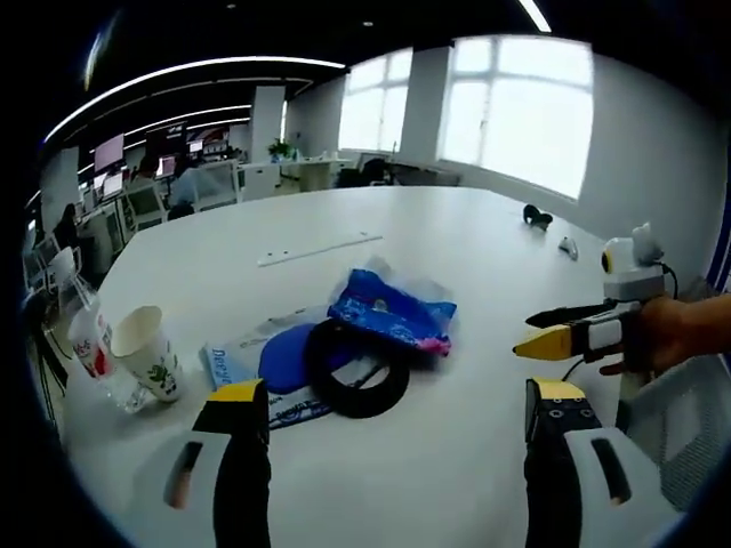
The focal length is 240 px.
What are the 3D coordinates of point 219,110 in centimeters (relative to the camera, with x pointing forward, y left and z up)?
(359.0, 408.6, 412.8)

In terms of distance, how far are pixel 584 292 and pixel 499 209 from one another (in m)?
0.801

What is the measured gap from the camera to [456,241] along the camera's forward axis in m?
0.604

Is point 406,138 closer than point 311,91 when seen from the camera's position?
Yes

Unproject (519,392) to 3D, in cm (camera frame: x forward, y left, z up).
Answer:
(22.3, -14.5, -12.4)

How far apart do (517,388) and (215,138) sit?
264.87 inches

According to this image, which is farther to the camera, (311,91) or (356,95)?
(311,91)

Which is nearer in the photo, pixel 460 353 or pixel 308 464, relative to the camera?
pixel 308 464

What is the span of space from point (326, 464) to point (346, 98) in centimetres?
503.2

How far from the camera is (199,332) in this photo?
0.238m

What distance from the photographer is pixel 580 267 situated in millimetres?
591

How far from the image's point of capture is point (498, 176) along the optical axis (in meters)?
2.201

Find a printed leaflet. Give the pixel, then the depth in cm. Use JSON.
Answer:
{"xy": [246, 371], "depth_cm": 20.0}

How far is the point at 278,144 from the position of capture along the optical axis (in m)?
2.843

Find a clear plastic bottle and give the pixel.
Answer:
[86,343]

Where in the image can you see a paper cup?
(146, 354)

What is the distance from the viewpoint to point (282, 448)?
15.1 centimetres

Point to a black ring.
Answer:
(355, 367)

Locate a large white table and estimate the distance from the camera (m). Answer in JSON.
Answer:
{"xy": [457, 246], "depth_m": 0.574}

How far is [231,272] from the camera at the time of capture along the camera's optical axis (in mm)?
367

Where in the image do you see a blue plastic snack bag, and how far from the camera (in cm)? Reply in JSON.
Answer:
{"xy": [392, 311], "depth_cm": 27.6}

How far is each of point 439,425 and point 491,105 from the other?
2.879 metres

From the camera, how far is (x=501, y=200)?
4.784ft
